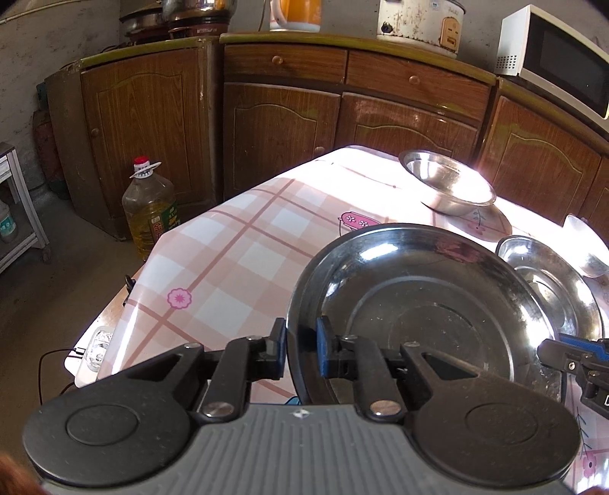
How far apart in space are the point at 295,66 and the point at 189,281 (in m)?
0.681

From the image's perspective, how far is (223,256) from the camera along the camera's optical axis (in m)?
0.251

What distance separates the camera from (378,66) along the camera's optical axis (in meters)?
0.569

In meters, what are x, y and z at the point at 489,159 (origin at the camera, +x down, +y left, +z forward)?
(-0.263, -0.485, 0.592)

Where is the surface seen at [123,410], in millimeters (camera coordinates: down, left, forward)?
(37, 44, 53)

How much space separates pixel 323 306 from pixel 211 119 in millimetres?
840

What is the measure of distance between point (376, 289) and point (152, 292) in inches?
6.85

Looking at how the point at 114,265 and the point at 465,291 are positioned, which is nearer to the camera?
the point at 465,291

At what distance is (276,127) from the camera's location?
762 mm

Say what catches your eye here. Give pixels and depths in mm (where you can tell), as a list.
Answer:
- checked tablecloth [235, 267]: 246 mm
- oil bottle [149, 207]: 737 mm
- large steel plate [422, 304]: 193 mm
- microwave [555, 53]
- steel bowl [449, 183]: 433 mm

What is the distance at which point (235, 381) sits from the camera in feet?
0.240

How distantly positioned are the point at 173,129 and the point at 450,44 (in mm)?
882

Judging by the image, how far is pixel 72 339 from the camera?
2.047 feet

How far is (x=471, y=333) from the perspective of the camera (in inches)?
6.94

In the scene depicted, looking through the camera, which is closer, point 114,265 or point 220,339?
point 220,339

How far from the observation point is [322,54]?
59.3 centimetres

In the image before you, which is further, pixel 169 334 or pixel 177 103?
pixel 177 103

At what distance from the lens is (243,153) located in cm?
85.7
